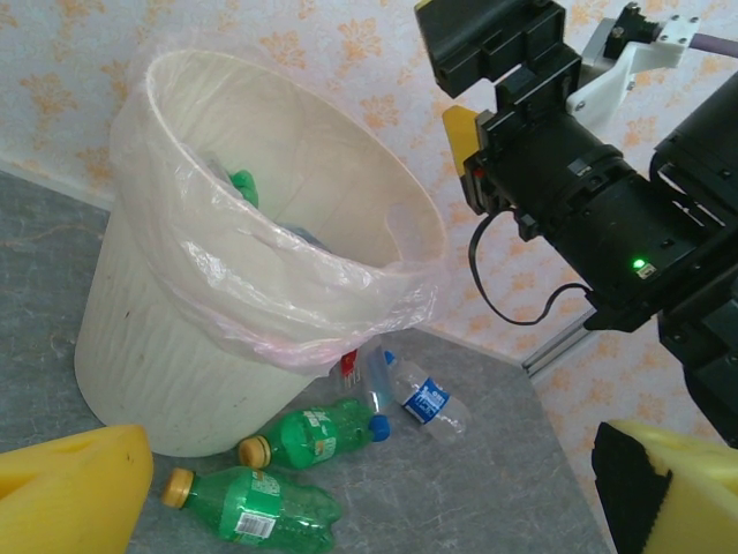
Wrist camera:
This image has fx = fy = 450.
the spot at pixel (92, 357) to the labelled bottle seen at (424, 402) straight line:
42.0 centimeters
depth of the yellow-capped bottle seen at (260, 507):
38.8 centimeters
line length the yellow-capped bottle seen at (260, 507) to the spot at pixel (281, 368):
14.5 centimeters
